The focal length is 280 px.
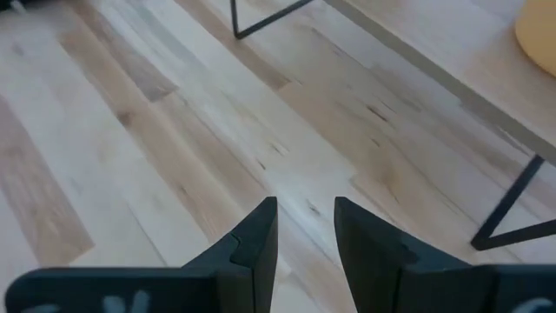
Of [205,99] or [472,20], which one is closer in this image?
[472,20]

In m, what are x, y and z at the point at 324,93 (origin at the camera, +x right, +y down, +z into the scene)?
(0.060, -0.086, 0.376)

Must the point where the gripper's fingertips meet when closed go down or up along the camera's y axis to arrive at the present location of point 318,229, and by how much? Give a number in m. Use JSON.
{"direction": "down", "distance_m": 0.055}

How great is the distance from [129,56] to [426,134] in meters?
0.411

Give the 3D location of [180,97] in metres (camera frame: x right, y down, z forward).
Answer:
(-0.127, -0.077, 0.361)

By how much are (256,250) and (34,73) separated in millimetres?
457

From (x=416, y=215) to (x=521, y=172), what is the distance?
0.502 ft

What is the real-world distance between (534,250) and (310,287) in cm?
24.2

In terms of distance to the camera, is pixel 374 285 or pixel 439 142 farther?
pixel 439 142

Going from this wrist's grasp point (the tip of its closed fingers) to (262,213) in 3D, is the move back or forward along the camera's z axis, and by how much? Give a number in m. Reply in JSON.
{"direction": "back", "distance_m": 0.020}

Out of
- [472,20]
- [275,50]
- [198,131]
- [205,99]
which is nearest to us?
[472,20]

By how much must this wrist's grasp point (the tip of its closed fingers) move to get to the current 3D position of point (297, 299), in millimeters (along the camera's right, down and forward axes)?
(7, 114, 153)

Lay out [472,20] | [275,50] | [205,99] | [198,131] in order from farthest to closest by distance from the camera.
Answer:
[275,50] → [205,99] → [198,131] → [472,20]

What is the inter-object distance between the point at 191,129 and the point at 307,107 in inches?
5.84

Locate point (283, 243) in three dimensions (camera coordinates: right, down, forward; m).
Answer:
(0.005, 0.086, 0.285)

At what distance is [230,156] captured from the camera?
326 mm

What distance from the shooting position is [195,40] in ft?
1.338

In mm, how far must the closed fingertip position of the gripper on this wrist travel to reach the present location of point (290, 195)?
201

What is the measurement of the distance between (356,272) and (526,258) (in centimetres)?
32.1

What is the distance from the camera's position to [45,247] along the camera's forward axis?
0.271 metres

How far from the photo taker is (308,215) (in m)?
0.300

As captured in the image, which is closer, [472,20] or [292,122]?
[472,20]

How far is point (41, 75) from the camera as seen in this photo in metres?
0.366

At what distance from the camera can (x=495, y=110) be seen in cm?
19.3

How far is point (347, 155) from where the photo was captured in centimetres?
33.5

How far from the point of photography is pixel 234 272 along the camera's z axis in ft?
0.146

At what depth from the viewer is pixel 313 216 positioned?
0.982 ft
